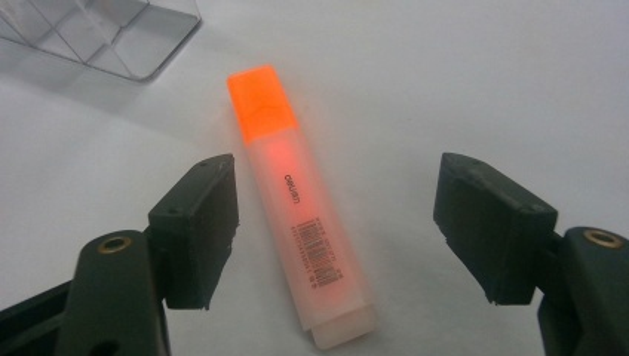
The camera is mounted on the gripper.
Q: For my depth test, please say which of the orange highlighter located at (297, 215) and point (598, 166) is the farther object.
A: point (598, 166)
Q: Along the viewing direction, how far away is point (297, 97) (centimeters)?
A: 16.4 centimeters
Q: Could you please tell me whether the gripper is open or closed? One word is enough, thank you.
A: Open
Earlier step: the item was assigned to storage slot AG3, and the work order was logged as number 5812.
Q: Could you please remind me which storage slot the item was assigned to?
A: Storage slot AG3
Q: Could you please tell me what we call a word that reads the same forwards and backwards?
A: A palindrome
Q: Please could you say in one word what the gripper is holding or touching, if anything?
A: Nothing
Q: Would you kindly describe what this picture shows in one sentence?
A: An orange-capped highlighter lies on a pale surface between two dark gripper fingers, with part of a clear plastic object in the top left corner.
